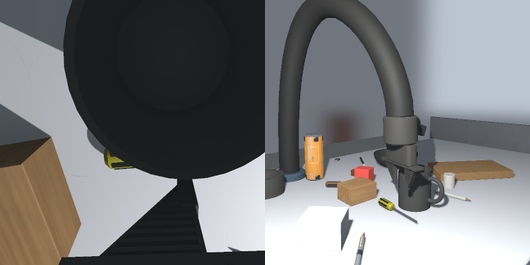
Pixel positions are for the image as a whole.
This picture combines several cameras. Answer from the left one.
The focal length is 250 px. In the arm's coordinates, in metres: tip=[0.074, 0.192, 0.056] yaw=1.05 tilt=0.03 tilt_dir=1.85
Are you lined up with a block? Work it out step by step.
Block: pixel (29, 205)
Where the gripper would land: (205, 136)
Gap right in the image ≈ -0.108 m
Gap up in the image ≈ -0.023 m
Image right, in the arm's axes = (cos(yaw), sin(yaw)) = (cos(1.05), sin(1.05)) = (0.498, 0.867)
Image up, in the arm's axes = (-sin(yaw), cos(yaw)) = (-0.867, 0.498)
Move = gap right × image right + gap up × image up = -0.108 × (0.498, 0.867) + (-0.023) × (-0.867, 0.498) = (-0.034, -0.105) m
Target = tip + move = (0.074, 0.192) + (-0.034, -0.105) = (0.040, 0.087) m
Distance to move = √((-0.034)² + (-0.105)²) = 0.110 m
Lined up (within 0.02 m)? 0.110 ≥ 0.02, so no
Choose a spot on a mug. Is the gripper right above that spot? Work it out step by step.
Mug: pixel (192, 77)
Where the gripper would land: (205, 136)
Gap right in the image ≈ -0.010 m
Gap up in the image ≈ 0.042 m
Image right, in the arm's axes = (cos(yaw), sin(yaw)) = (cos(1.05), sin(1.05)) = (0.498, 0.867)
Image up, in the arm's axes = (-sin(yaw), cos(yaw)) = (-0.867, 0.498)
Move = gap right × image right + gap up × image up = -0.010 × (0.498, 0.867) + 0.042 × (-0.867, 0.498) = (-0.041, 0.012) m
Target = tip + move = (0.074, 0.192) + (-0.041, 0.012) = (0.033, 0.204) m
Distance to move = √((-0.041)² + 0.012²) = 0.043 m
Lined up (within 0.02 m)? 0.043 ≥ 0.02, so no
